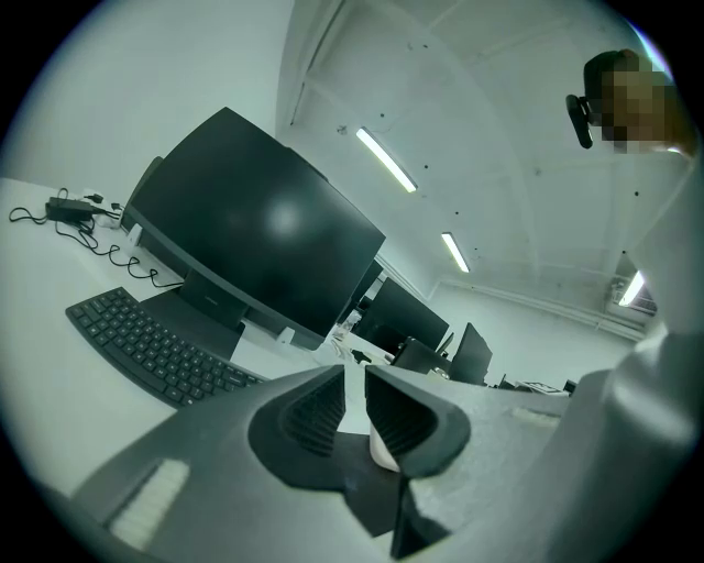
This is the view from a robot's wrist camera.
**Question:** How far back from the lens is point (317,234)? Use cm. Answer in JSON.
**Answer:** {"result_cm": 34.4}

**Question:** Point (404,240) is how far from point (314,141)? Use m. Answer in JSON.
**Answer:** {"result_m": 2.769}

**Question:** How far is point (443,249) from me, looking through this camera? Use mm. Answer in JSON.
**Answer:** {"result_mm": 3374}

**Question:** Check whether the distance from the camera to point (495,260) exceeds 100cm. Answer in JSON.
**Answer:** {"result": true}

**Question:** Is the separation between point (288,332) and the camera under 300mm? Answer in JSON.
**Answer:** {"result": false}

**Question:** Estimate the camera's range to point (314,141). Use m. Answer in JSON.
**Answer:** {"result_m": 2.611}

